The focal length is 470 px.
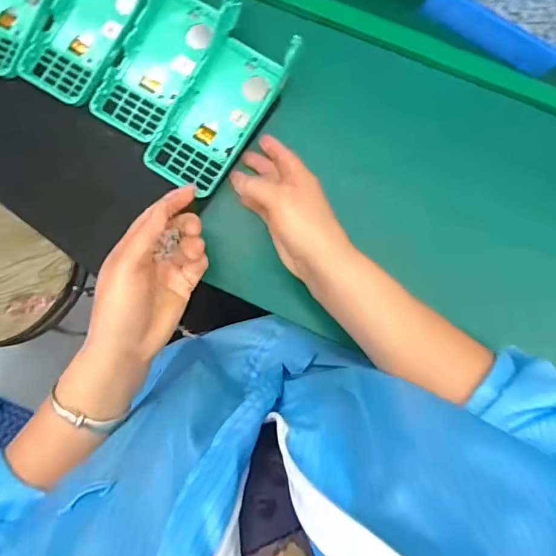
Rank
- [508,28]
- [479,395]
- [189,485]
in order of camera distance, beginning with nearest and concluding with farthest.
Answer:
[189,485] → [479,395] → [508,28]

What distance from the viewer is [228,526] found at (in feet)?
0.758

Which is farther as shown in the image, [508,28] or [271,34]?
[271,34]

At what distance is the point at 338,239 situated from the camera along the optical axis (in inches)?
14.40

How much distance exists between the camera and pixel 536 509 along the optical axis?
0.249 meters

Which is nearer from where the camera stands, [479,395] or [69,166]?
[479,395]

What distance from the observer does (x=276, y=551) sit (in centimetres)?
23.6

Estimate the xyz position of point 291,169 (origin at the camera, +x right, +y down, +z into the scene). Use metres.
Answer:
(0.010, -0.093, 0.386)

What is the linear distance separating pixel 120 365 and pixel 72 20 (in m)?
0.354

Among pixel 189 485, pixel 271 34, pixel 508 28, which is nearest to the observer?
pixel 189 485

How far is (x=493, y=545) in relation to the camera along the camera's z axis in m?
0.238

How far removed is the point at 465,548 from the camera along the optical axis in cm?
24.0

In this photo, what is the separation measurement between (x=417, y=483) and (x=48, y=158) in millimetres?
392

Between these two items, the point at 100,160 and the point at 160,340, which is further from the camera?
the point at 100,160

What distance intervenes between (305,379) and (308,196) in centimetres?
14.6

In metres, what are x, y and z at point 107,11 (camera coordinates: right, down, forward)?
(-0.178, -0.278, 0.438)

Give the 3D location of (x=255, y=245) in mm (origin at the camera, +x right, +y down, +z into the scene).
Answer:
(-26, -38, 493)

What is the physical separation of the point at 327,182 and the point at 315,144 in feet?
0.148

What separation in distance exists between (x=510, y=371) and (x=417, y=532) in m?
0.149

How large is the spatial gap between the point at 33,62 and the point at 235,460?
0.412 meters

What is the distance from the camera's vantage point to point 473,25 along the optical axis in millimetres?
416

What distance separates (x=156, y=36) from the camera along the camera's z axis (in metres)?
0.436

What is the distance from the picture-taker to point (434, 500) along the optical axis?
0.264 meters
